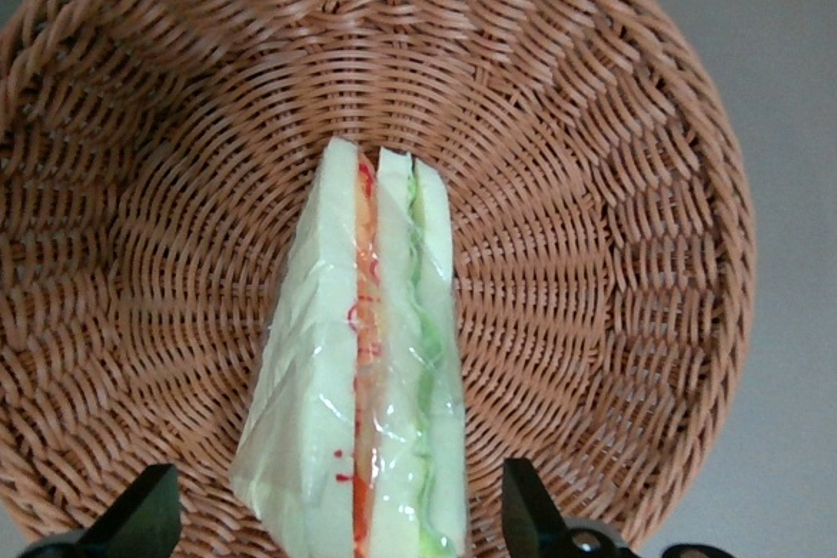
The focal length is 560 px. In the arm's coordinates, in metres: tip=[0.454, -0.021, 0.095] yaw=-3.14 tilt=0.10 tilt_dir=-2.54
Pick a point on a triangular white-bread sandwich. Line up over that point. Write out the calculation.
Triangular white-bread sandwich: pixel (366, 387)
Going straight down, the gripper lands at: (379, 458)
Gap right in the picture ≈ -0.003 m
Gap up in the picture ≈ 0.024 m
Picture right, in the arm's axes = (cos(yaw), sin(yaw)) = (cos(-3.14), sin(-3.14)) = (-1.000, -0.002)
Picture up, in the arm's axes = (-sin(yaw), cos(yaw)) = (0.002, -1.000)
Move = gap right * picture right + gap up * picture up = -0.003 * (-1.000, -0.002) + 0.024 * (0.002, -1.000) = (0.003, -0.024) m
Goal = tip + move = (0.454, -0.021) + (0.003, -0.024) = (0.457, -0.045) m
Distance to move = sqrt(0.003^2 + (-0.024)^2) = 0.024 m
Lined up to begin with (within 0.02 m)? 0.024 >= 0.02, so no
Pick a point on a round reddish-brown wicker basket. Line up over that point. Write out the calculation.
Round reddish-brown wicker basket: pixel (603, 145)
Going straight down, the gripper lands at: (379, 458)
Gap right in the picture ≈ 0.097 m
Gap up in the picture ≈ 0.100 m
Picture right, in the arm's axes = (cos(yaw), sin(yaw)) = (cos(-3.14), sin(-3.14)) = (-1.000, -0.002)
Picture up, in the arm's axes = (-sin(yaw), cos(yaw)) = (0.002, -1.000)
Move = gap right * picture right + gap up * picture up = 0.097 * (-1.000, -0.002) + 0.100 * (0.002, -1.000) = (-0.097, -0.100) m
Goal = tip + move = (0.454, -0.021) + (-0.097, -0.100) = (0.357, -0.121) m
Distance to move = sqrt((-0.097)^2 + (-0.100)^2) = 0.139 m
Lined up to begin with (within 0.02 m)? 0.139 >= 0.02, so no
